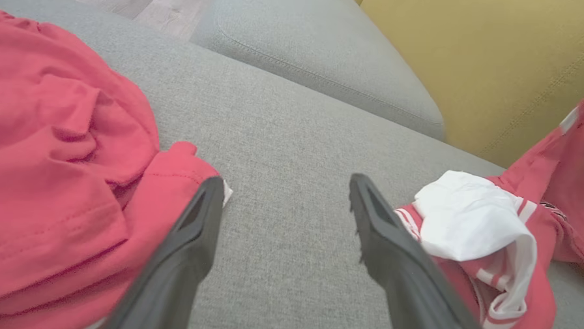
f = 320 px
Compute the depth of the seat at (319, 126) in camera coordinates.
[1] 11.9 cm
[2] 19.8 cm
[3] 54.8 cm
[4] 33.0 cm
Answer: 4
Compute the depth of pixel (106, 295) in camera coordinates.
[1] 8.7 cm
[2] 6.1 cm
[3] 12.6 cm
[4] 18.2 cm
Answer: 3
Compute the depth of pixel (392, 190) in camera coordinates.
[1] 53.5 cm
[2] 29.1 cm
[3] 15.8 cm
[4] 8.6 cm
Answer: 2
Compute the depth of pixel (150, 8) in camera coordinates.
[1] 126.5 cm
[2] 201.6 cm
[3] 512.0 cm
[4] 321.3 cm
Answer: 1
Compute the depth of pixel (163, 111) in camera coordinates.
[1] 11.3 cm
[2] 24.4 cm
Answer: 2
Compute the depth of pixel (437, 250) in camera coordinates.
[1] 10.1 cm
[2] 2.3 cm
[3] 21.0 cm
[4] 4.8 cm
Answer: 3
